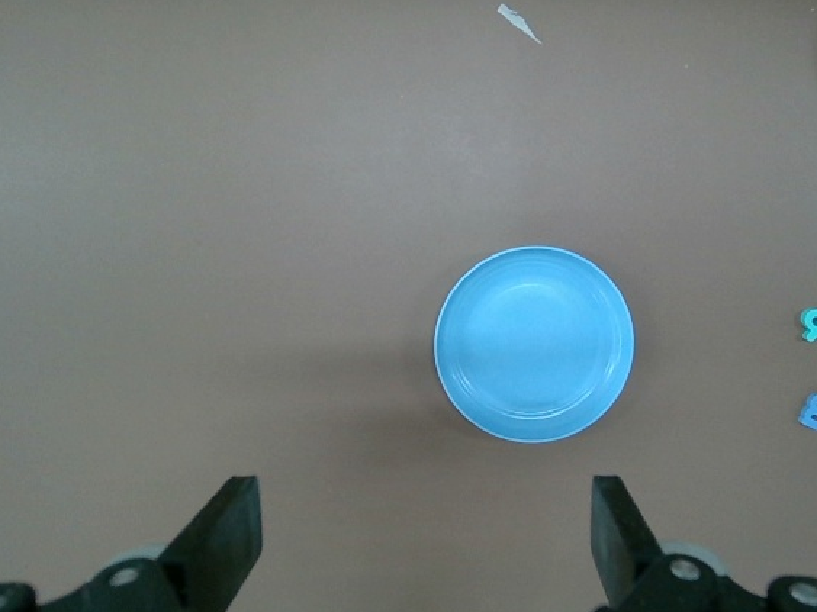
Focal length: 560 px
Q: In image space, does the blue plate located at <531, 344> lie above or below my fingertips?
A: above
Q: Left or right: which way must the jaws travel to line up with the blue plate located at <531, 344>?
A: right
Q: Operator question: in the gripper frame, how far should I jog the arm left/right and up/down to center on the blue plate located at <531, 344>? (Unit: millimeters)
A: right: 79 millimeters / down: 43 millimeters
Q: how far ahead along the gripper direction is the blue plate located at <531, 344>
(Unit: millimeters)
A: approximately 405 millimeters
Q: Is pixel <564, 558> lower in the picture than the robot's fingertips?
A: yes
